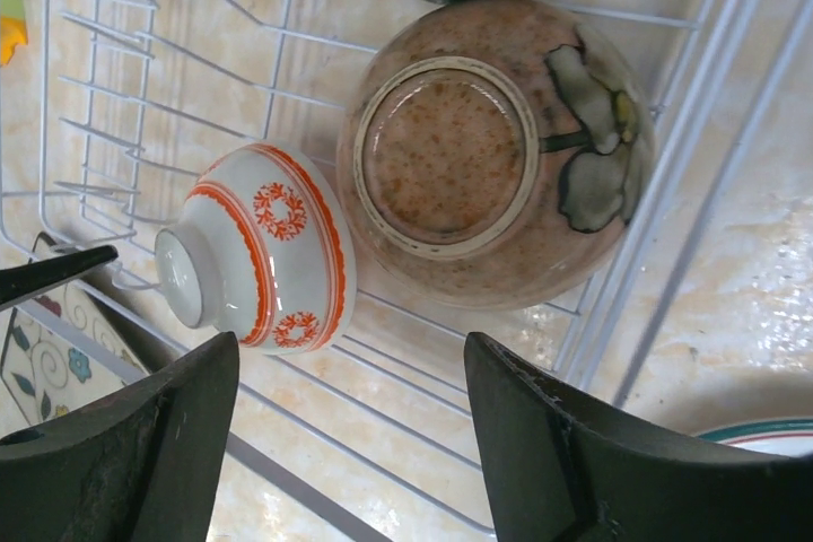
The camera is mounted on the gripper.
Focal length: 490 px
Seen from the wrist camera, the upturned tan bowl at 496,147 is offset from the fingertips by 0.05 meters right.
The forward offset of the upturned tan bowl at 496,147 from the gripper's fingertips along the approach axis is 0.05 meters.
